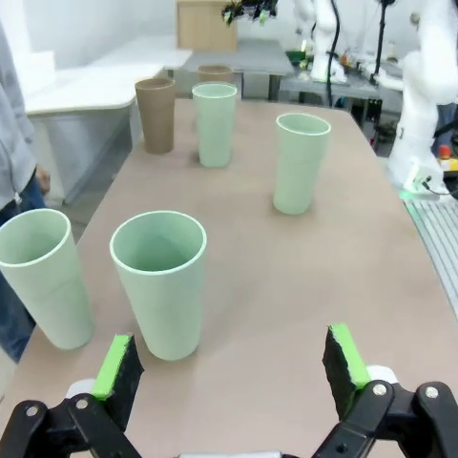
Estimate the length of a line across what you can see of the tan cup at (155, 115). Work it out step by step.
True span ≈ 7.4 cm
Endpoints: (140, 115), (174, 115)
Span in the image = 174 - 140 = 34 px
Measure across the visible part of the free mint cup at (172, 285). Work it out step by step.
True span ≈ 7.6 cm
Endpoints: (121, 282), (201, 288)
Span in the image = √((201 - 121)² + (288 - 282)²) = 80 px
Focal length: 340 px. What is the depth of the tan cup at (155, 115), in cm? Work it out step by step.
Distance = focal length × true span / span in the image = 340 × 7.4 / 34 = 74.0 cm
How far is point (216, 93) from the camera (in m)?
0.681
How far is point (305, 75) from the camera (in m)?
1.878
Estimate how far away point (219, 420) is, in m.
0.338
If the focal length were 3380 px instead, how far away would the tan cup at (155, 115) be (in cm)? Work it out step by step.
Distance = focal length × true span / span in the image = 3380 × 7.4 / 34 = 735.6 cm
